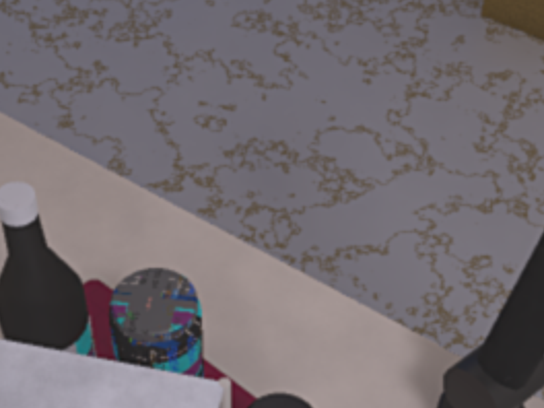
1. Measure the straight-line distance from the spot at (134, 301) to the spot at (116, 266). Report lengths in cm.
~22.3 centimeters
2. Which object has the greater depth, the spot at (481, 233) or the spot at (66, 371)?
the spot at (481, 233)
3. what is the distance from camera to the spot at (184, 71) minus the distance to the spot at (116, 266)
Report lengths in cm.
~123.7 centimeters
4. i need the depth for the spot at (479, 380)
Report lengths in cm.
~84.0 centimeters
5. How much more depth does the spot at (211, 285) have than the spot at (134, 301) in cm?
~20.2 centimeters
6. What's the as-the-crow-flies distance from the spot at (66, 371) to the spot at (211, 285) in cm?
~37.5 centimeters
